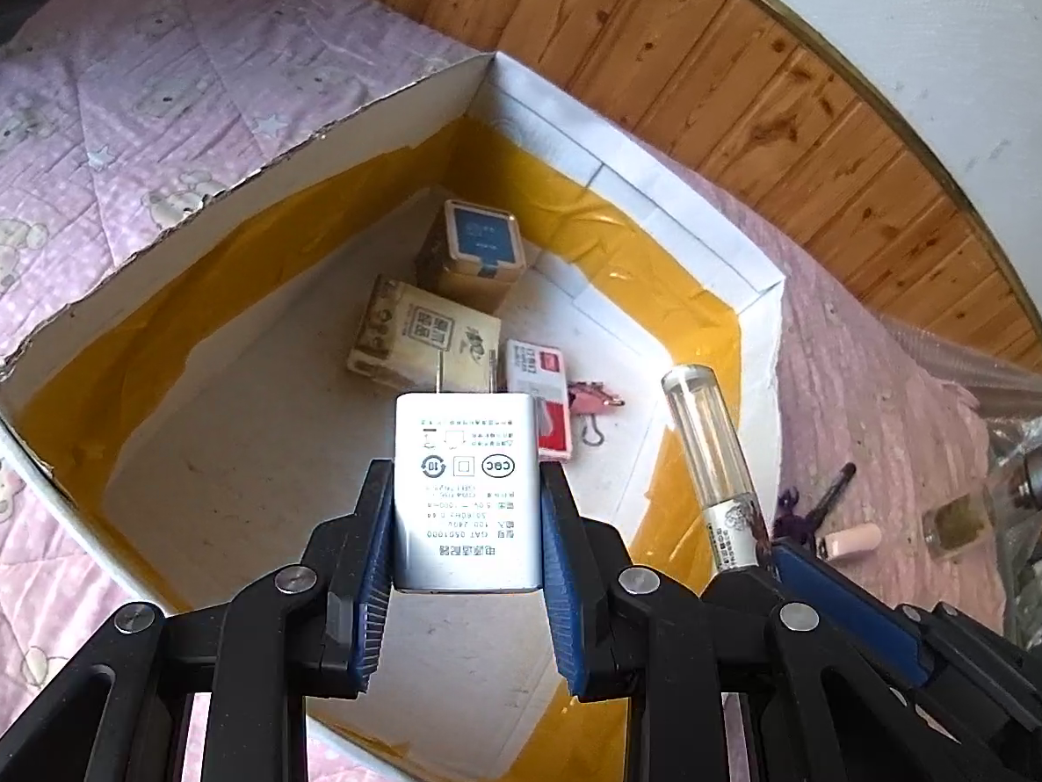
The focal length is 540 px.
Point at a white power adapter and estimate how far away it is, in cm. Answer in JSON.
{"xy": [466, 450], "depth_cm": 10.8}
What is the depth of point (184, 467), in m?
0.218
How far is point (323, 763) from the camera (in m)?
0.170
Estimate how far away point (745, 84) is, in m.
0.479
